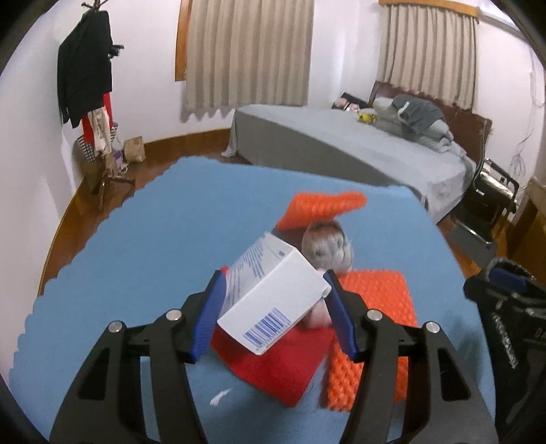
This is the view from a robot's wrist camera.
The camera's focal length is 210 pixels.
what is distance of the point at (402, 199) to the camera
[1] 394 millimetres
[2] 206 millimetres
[1]
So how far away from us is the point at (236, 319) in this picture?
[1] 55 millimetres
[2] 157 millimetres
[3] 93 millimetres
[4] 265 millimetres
[3]
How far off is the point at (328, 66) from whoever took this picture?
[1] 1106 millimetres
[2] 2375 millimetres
[2]
